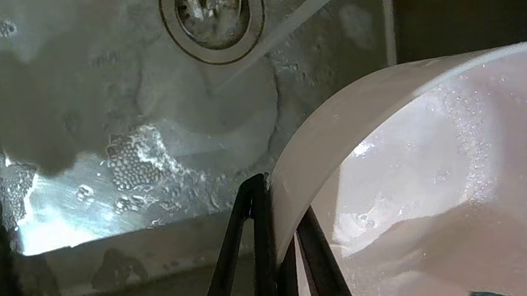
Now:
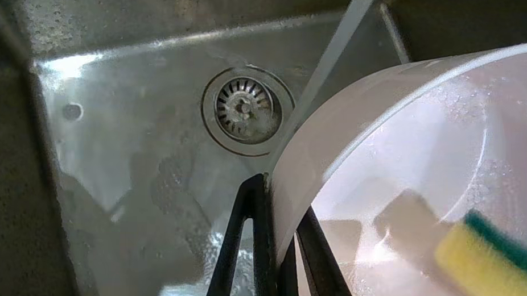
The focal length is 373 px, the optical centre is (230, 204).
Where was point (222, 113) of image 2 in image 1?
[183, 4]
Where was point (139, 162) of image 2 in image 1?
[76, 45]
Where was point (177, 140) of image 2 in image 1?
[126, 27]
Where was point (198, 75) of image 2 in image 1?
out of view
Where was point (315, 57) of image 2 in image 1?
out of view
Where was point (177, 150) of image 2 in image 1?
[125, 40]
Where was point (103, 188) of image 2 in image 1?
[29, 70]
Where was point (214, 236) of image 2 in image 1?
[157, 147]
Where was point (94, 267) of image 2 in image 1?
[14, 164]
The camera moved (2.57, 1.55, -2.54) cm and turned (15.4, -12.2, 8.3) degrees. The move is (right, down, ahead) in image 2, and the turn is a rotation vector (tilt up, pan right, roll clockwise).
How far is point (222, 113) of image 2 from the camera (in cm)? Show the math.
Same point in image 1: (183, 4)
Lens distortion: small
Without the rotation = (183, 4) rotated by (-15.4, 12.2, -8.3) degrees = (245, 123)
Disparity in x = 245 - 222 = 23 px
Pixels from centre = 245 - 230 = 15 px
Depth = (focal length · move right - pixels from centre · move ahead) / disparity = (373 · 2.57 - 15 · (-2.54)) / 23 = (958.61 - (-38.1)) / 23 = 996.71 / 23 = 43.3 cm
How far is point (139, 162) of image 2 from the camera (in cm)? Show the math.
Same point in image 1: (76, 45)
Lens distortion: small
Without the rotation = (76, 45) rotated by (-15.4, 12.2, -8.3) degrees = (158, 175)
Disparity in x = 158 - 139 = 19 px
Pixels from centre = 158 - 230 = -72 px
Depth = (focal length · move right - pixels from centre · move ahead) / disparity = (373 · 2.57 - (-72) · (-2.54)) / 19 = (958.61 - 182.88) / 19 = 775.73 / 19 = 40.8 cm
